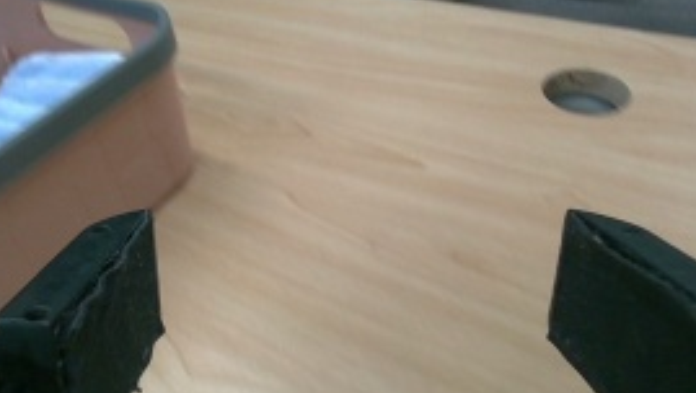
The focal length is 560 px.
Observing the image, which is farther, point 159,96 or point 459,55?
point 459,55

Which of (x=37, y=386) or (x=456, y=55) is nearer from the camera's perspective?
(x=37, y=386)

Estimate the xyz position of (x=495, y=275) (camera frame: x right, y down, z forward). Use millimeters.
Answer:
(65, 35, 254)

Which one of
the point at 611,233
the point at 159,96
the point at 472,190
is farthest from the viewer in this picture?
the point at 472,190

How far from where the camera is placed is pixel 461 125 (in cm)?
33.4

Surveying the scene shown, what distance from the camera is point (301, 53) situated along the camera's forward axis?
1.330ft

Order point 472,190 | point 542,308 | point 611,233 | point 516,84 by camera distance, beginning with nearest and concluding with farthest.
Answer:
1. point 611,233
2. point 542,308
3. point 472,190
4. point 516,84

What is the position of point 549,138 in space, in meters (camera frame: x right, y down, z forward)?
(0.111, -0.032, 0.320)

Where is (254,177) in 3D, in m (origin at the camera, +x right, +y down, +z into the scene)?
(-0.052, -0.011, 0.311)

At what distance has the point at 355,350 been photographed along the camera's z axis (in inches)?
9.06

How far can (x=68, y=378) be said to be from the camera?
62 millimetres

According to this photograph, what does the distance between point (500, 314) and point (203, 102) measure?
0.234 metres

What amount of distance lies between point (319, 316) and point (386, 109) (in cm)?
15.4

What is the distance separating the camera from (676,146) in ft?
1.014

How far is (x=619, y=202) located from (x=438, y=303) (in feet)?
0.356

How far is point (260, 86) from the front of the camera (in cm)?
37.7

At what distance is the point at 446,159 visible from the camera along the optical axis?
312 millimetres

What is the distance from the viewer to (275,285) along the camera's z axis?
0.256 m

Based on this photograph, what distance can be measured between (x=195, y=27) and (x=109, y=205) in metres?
0.236

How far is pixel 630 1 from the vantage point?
5.291 ft

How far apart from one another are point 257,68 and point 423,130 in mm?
134

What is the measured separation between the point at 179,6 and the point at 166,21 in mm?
242

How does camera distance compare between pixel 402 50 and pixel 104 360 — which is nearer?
pixel 104 360
